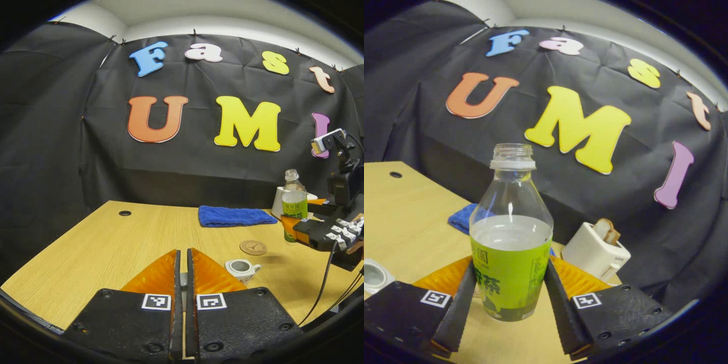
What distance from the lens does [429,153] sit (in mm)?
636

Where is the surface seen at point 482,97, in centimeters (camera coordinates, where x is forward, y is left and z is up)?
(63.3, 27.9, 46.0)

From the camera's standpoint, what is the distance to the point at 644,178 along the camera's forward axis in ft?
1.83

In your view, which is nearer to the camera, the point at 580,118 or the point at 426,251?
the point at 426,251

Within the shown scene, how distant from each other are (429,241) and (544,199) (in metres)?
0.42

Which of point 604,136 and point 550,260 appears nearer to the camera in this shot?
point 550,260

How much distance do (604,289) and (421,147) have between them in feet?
3.01

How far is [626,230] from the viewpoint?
0.58m

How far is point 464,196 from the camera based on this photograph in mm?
637

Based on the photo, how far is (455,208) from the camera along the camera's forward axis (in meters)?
0.51

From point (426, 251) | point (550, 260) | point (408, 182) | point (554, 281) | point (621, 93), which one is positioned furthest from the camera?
point (621, 93)

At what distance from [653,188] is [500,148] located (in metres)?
0.65

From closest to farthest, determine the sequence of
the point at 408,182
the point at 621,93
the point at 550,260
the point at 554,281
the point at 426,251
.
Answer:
the point at 554,281 → the point at 550,260 → the point at 426,251 → the point at 408,182 → the point at 621,93

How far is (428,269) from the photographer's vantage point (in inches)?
8.06

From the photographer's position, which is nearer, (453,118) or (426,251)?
(426,251)

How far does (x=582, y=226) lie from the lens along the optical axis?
52.4 cm

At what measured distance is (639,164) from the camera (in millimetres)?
564

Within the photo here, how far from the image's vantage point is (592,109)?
592 millimetres

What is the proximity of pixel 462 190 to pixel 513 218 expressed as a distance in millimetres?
644

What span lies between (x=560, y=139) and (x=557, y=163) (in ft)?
0.35

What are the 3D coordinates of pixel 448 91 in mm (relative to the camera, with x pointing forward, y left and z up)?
(636, 500, 579)

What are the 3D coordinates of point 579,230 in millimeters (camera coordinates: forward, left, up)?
(529, -119, -184)

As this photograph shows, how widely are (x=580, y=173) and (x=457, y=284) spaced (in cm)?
56.5
